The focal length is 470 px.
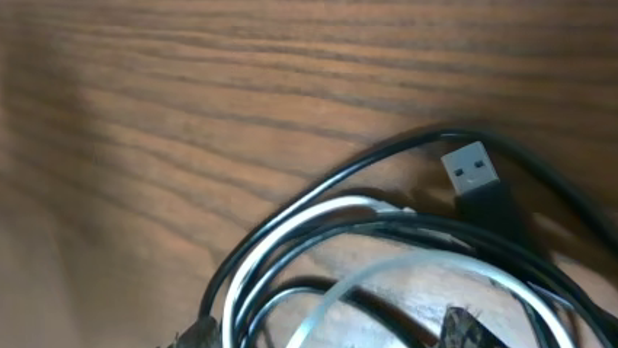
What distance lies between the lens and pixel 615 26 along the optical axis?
0.402 feet

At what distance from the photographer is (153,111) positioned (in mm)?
199

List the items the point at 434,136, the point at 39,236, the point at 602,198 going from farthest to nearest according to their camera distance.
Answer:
the point at 39,236
the point at 434,136
the point at 602,198

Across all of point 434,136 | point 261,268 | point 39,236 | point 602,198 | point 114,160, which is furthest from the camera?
point 39,236

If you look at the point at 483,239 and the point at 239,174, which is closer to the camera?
the point at 483,239

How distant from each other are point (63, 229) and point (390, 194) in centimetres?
16.4

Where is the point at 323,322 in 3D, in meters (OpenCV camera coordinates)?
(0.005, 0.052, 0.162)

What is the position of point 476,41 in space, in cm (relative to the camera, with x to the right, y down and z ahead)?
(4.9, -3.9, 13.9)

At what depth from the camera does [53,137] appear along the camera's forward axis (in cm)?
23.0

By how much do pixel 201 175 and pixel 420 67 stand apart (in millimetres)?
93

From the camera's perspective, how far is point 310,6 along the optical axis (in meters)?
0.165

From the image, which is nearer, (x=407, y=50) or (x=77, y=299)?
(x=407, y=50)

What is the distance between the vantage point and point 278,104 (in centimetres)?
17.1

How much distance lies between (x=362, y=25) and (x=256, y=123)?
5.1 centimetres

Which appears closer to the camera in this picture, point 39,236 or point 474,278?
point 474,278

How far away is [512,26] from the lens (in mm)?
134

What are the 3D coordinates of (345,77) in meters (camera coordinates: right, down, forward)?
(0.012, -0.032, 0.159)

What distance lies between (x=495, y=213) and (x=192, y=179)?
0.375ft

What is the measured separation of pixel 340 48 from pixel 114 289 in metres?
0.145

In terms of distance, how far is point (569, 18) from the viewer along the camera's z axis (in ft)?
0.419

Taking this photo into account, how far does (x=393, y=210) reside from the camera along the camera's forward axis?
5.89 inches

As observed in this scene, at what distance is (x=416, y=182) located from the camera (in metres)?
0.147

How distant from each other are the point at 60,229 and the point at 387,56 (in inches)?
6.92
